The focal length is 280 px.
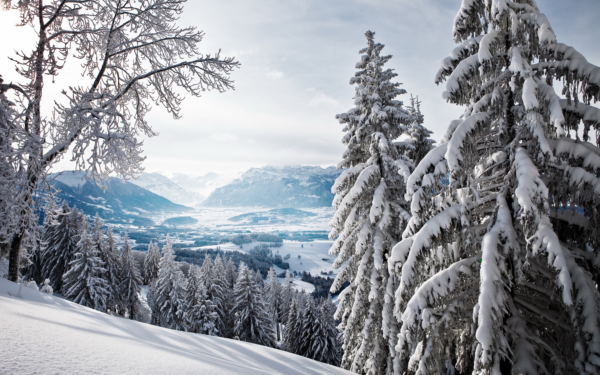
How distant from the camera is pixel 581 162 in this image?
186 inches

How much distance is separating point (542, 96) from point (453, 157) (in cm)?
183

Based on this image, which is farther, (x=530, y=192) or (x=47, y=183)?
(x=47, y=183)

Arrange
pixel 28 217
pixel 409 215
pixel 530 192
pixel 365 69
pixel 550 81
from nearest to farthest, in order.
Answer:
pixel 530 192 → pixel 550 81 → pixel 28 217 → pixel 409 215 → pixel 365 69

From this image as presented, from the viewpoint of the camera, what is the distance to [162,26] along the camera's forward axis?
715 centimetres

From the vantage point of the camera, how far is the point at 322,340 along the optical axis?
90.8ft

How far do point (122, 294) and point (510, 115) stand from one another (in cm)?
3757

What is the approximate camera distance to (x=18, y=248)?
24.9 ft

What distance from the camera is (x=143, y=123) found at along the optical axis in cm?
767

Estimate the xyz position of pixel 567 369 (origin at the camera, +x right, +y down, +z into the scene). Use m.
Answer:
(4.53, 3.09, 4.69)

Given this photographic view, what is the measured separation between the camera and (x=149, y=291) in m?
38.9

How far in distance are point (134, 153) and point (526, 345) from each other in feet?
27.2

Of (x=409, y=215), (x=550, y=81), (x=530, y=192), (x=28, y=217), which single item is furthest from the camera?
(x=409, y=215)

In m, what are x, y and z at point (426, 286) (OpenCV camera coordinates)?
(2.24, 1.75, 4.89)

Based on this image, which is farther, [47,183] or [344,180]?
[344,180]

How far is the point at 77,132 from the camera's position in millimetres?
5258

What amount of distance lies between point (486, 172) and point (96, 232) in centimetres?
3336

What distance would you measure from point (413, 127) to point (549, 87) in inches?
420

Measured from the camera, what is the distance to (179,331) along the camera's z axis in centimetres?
690

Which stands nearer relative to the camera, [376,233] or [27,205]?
[27,205]

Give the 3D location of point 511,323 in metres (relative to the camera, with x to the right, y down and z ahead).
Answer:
(3.87, 2.49, 5.05)

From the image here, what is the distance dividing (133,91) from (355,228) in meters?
8.59

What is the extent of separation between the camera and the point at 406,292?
537 cm
